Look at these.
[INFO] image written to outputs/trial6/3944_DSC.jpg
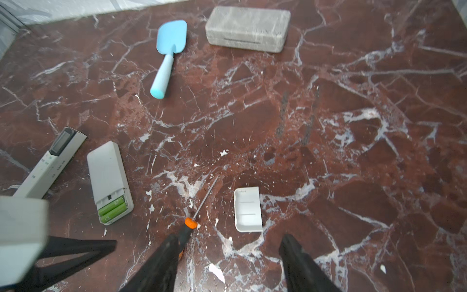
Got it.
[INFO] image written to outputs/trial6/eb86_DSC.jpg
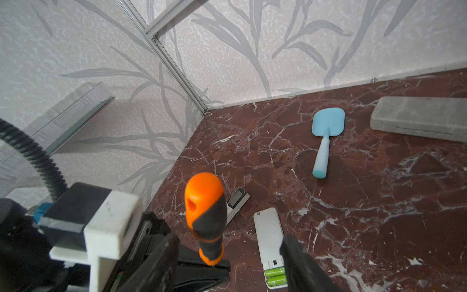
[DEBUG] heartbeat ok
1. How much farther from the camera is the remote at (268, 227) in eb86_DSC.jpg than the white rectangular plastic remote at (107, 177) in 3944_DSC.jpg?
6.6 cm
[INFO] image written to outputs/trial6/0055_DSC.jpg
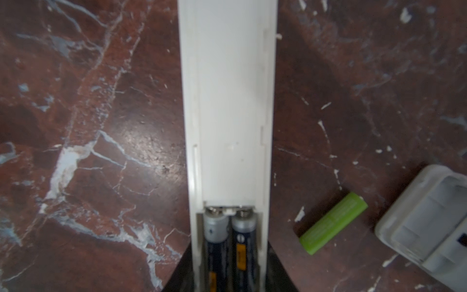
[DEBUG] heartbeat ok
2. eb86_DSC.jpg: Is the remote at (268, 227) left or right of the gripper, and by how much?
right by 8.9 cm
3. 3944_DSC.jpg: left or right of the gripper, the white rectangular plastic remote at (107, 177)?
left
